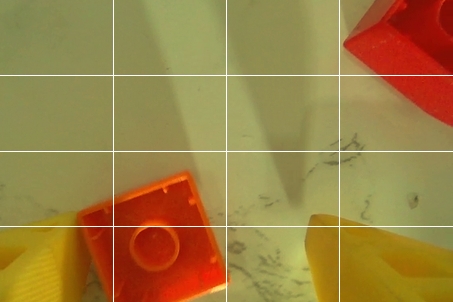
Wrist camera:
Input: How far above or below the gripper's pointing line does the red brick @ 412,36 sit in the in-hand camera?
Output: Up: 5.5 cm.
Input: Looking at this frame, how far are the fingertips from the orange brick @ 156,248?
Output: 1.6 cm.
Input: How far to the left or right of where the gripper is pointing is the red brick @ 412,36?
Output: Right: 5.2 cm.
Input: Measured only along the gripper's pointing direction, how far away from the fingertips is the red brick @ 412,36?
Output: 1.0 cm.
